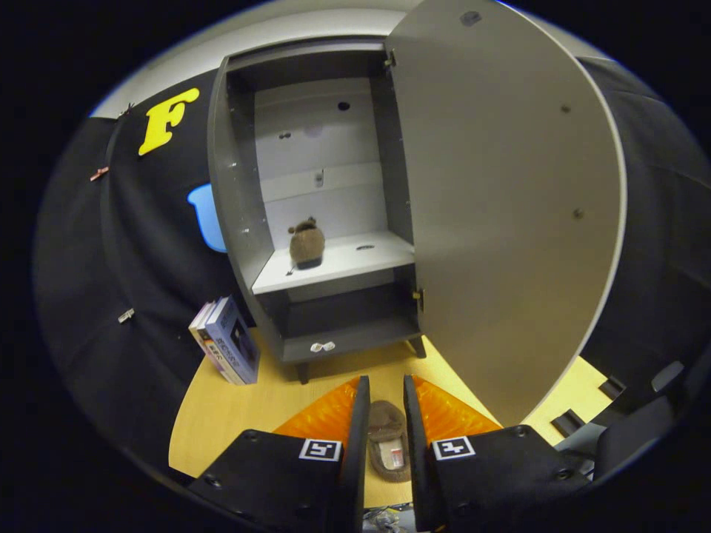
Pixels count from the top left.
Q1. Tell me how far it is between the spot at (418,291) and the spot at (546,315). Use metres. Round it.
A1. 0.32

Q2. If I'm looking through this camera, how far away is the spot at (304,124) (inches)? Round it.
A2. 23

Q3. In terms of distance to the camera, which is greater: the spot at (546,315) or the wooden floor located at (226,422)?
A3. wooden floor located at (226,422)

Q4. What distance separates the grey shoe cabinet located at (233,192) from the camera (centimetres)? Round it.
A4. 40

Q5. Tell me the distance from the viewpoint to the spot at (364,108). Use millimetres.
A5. 572

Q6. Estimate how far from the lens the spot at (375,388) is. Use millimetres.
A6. 505

